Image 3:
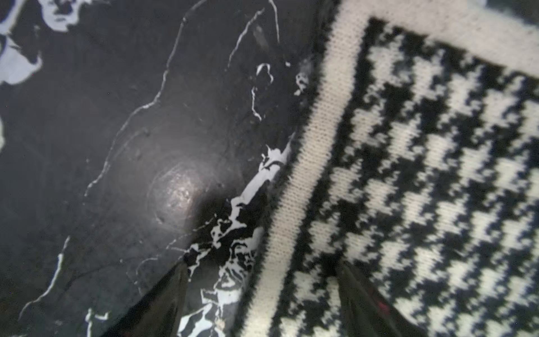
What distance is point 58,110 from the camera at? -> ~8.1 cm
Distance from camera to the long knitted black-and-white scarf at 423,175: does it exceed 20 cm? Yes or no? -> No
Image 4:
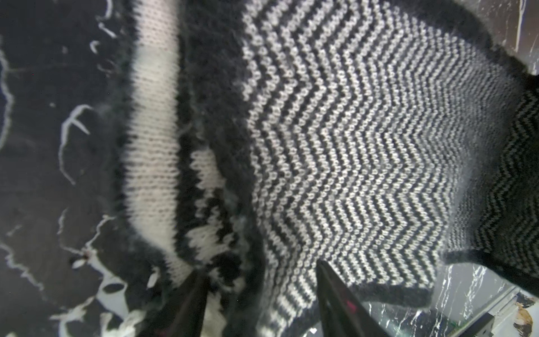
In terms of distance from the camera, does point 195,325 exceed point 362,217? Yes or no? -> No
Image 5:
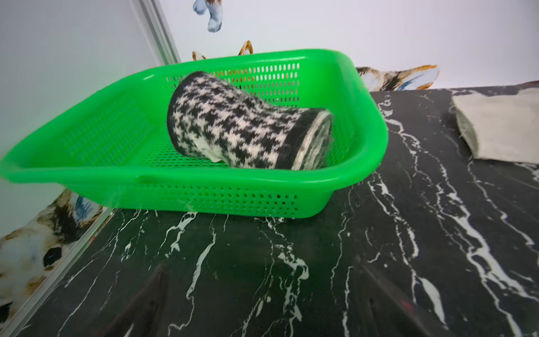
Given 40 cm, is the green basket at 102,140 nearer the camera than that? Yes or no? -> Yes
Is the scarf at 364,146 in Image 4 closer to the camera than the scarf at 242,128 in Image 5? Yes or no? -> Yes
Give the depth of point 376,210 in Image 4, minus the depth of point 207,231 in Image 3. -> 3.4 cm
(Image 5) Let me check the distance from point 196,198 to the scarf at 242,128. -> ~7.9 cm
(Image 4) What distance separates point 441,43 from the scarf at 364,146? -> ~8.7 cm
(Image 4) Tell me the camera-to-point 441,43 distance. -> ~12.4 cm
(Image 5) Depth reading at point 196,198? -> ~18.3 cm
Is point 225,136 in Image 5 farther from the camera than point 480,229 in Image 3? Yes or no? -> Yes
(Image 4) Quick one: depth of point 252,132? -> ~8.7 cm
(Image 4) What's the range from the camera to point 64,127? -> ~6.5 cm
